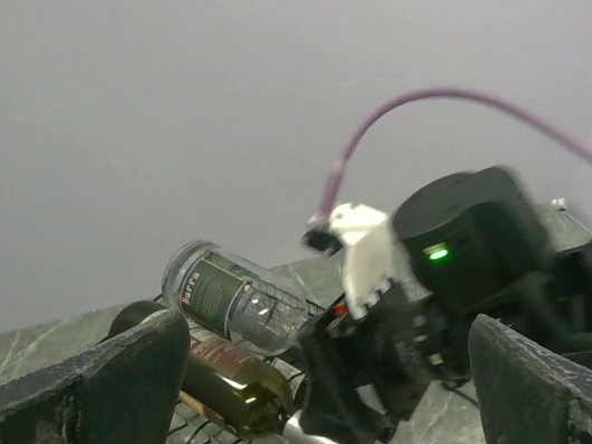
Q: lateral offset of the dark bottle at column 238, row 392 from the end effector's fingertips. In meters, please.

0.097 left

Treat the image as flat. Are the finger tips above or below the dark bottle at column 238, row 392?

above

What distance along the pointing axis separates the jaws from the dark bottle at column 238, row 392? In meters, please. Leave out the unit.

0.108

